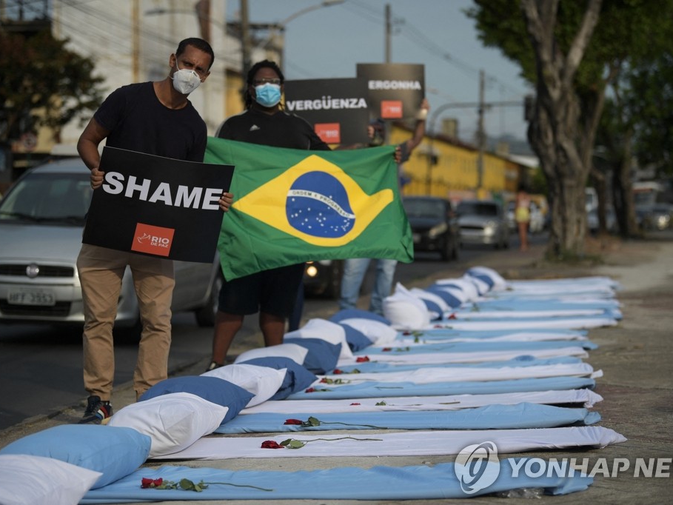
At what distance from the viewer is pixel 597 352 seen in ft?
28.9

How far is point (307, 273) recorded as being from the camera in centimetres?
1507

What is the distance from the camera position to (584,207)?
23603 millimetres

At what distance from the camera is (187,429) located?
17.0 ft

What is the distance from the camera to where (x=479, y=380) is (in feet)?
23.6

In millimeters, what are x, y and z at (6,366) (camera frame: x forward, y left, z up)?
(9161, 2781, -963)

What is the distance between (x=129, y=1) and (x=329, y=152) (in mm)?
48387

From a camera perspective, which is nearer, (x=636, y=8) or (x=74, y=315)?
(x=74, y=315)

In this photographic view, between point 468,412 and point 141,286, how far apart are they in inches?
78.0

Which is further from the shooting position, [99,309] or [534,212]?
[534,212]

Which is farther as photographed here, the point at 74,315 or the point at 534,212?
the point at 534,212

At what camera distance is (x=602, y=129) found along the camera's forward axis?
4539cm

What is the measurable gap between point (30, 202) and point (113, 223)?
18.6 feet

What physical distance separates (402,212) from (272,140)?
4.99 feet

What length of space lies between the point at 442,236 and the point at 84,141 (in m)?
23.5

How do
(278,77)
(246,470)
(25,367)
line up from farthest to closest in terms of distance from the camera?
(25,367) > (278,77) > (246,470)

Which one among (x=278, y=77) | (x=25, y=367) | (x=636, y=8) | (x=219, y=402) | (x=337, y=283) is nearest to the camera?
(x=219, y=402)

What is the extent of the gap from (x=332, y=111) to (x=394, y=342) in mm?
2960

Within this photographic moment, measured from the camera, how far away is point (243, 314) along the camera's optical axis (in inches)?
303

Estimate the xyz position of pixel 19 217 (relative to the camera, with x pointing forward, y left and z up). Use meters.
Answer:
(11.13, 3.24, 0.36)

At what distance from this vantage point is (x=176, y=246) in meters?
6.15

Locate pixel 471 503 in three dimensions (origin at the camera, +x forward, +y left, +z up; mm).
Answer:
(4239, -527, -980)

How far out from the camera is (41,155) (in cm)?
4900
